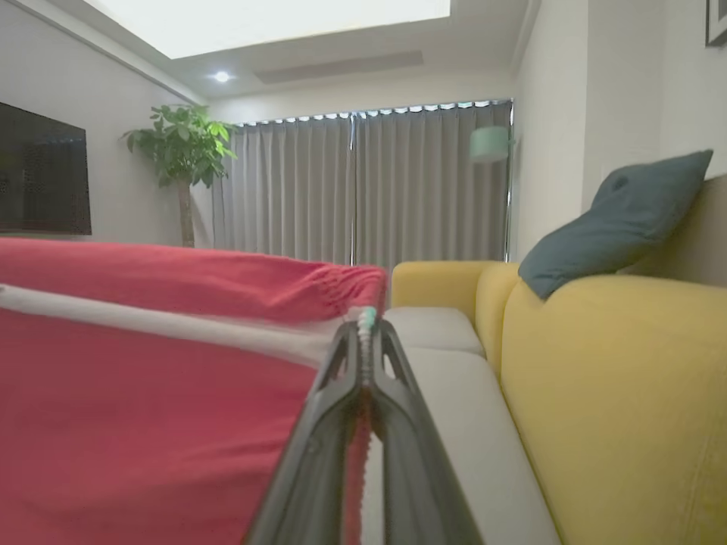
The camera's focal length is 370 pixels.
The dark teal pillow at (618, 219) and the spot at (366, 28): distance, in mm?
That's roughly 2659 mm.
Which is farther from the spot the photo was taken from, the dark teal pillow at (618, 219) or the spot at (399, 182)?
The spot at (399, 182).
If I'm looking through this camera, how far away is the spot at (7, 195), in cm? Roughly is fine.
Maybe 205 cm.
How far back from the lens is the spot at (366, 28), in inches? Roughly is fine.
Depth: 113 in.
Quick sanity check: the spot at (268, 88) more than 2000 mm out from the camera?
yes
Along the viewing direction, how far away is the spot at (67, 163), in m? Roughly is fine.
About 2.41 m from the camera.
